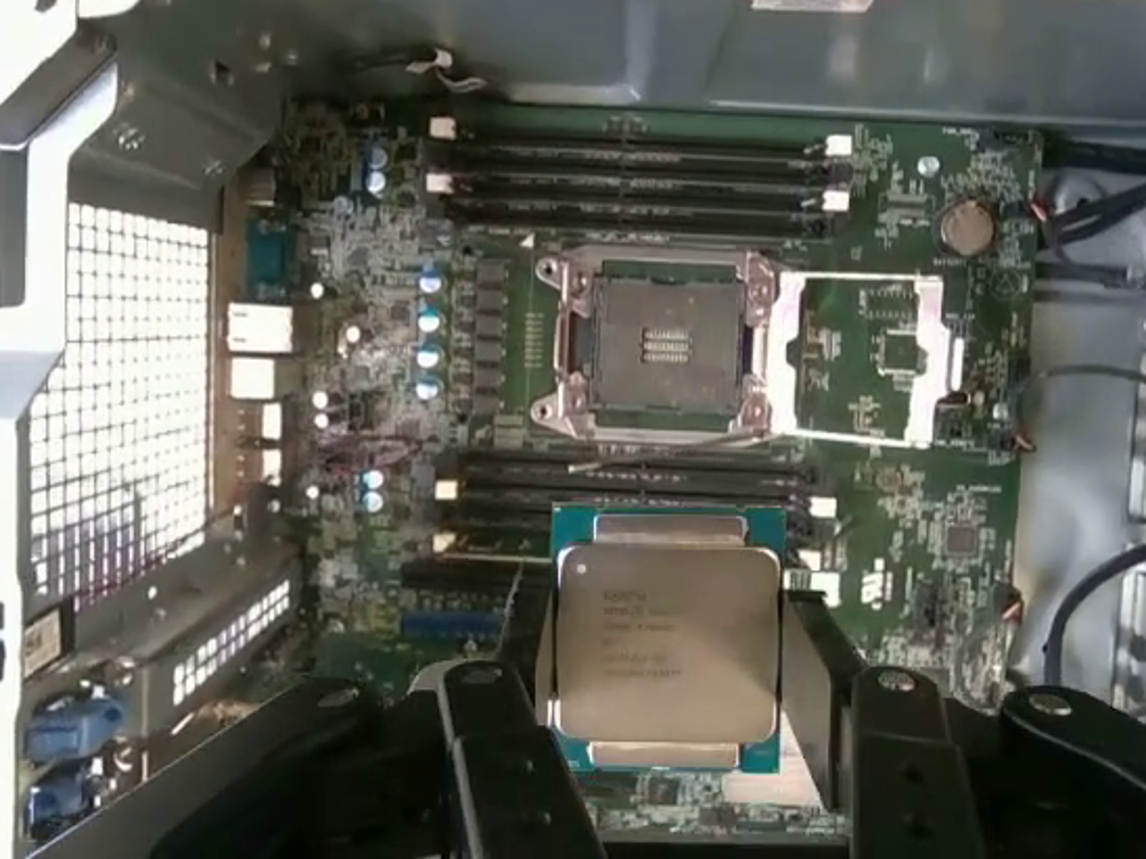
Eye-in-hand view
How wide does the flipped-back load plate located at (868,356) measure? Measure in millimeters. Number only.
69

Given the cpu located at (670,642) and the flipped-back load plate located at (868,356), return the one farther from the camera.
flipped-back load plate

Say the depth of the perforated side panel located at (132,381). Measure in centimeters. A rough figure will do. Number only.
25

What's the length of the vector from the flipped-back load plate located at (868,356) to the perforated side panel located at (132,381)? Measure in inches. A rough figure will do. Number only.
10

